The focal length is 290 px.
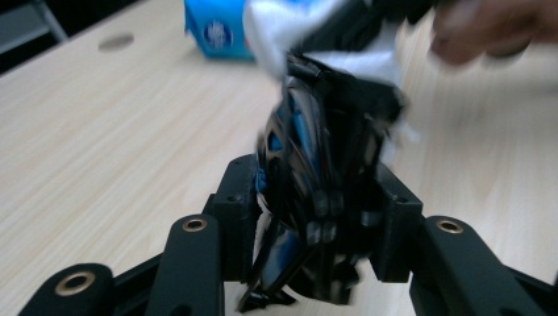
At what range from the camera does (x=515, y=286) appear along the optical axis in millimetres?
51

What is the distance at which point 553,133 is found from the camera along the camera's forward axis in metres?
0.211

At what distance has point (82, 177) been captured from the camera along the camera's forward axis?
0.741 ft

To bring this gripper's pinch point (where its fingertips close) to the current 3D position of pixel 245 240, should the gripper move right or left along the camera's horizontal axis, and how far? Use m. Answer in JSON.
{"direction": "left", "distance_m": 0.018}

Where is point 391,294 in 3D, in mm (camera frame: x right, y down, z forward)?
(59, 71, 148)

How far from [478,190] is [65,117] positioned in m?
0.363

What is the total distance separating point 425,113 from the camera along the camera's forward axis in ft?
0.782

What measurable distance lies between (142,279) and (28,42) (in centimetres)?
215.7

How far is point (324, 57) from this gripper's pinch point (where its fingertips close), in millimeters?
56

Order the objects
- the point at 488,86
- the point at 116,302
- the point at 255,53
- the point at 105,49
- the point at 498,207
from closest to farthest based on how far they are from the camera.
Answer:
1. the point at 116,302
2. the point at 255,53
3. the point at 498,207
4. the point at 488,86
5. the point at 105,49

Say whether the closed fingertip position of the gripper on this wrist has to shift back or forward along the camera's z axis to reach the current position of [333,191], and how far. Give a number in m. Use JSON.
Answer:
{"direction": "back", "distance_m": 0.039}

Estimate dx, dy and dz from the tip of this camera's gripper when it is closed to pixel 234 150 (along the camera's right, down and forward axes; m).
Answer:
(-0.045, -0.013, 0.117)

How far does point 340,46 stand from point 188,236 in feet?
0.348

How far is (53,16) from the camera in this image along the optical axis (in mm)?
1564

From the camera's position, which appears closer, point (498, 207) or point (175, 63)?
point (498, 207)

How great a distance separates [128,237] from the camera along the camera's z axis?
0.186 meters

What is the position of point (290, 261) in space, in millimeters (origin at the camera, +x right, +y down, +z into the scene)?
(3, 28, 78)

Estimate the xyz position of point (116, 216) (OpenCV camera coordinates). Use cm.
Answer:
(-11.3, 4.1, 19.8)

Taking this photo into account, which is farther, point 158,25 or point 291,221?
point 158,25

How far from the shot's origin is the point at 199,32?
0.999 feet

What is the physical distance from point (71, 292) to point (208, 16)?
11.59 inches

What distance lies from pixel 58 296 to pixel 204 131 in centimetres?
20.7

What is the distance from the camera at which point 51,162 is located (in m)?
0.241

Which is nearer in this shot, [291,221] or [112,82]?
[291,221]

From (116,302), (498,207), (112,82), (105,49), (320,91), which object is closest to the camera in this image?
(116,302)

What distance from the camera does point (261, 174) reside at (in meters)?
0.087

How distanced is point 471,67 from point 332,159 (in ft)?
0.920
